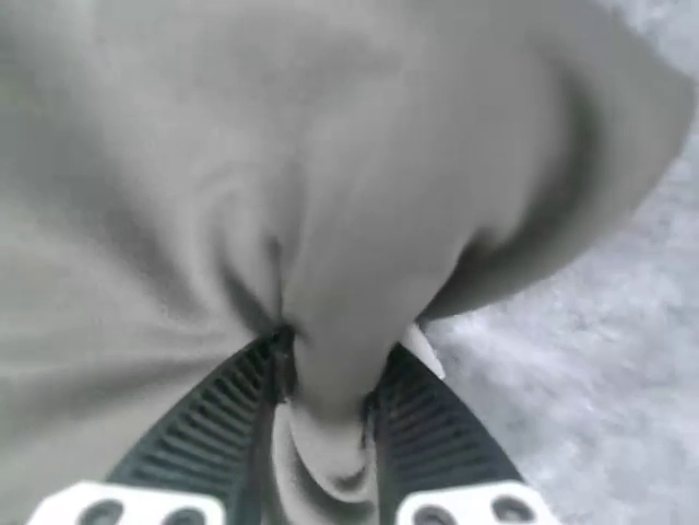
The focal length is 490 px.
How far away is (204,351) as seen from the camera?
138mm

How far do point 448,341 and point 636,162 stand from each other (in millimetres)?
59

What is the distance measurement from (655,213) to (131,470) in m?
0.117

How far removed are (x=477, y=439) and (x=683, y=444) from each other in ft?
0.277

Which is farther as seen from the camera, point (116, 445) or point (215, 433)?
point (116, 445)

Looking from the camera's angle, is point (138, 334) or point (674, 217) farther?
point (138, 334)

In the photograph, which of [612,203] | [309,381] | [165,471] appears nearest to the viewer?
[165,471]

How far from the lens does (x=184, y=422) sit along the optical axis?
92 millimetres

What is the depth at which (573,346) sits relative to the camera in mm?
128

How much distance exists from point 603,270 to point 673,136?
0.033m

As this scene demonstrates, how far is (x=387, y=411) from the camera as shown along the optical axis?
10.0 cm

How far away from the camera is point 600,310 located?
12.3 centimetres

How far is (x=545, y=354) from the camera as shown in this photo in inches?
5.09

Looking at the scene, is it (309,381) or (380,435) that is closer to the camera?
(380,435)

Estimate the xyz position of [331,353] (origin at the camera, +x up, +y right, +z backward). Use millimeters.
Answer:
(-23, -7, -127)

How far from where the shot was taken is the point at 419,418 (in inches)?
3.84

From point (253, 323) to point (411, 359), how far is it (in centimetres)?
4.5

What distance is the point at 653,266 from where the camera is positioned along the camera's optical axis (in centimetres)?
11.8

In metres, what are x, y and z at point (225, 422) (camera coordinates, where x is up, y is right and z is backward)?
(-0.030, -0.025, -0.094)

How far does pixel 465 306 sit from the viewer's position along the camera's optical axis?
0.121 metres

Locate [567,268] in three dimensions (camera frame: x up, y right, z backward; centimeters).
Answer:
(-0.1, 4.9, -11.6)

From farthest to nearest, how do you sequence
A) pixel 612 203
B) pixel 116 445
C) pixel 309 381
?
pixel 116 445 > pixel 309 381 > pixel 612 203

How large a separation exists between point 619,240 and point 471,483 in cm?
6.7
